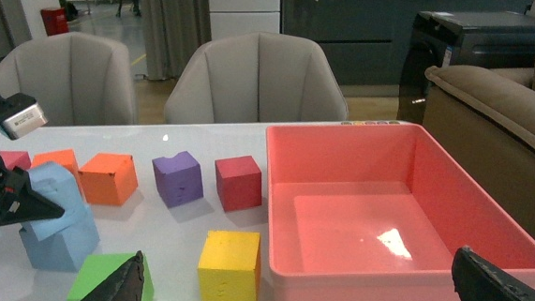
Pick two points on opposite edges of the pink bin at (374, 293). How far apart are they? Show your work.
Real size ≈ 29.1 cm
Edge pixels: (269, 234), (525, 231)
Apparent size = √((525 − 269)² + (234 − 231)²) = 256 px
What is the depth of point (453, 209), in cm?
47.0
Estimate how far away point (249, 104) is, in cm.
105.6
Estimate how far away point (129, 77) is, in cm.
102.6
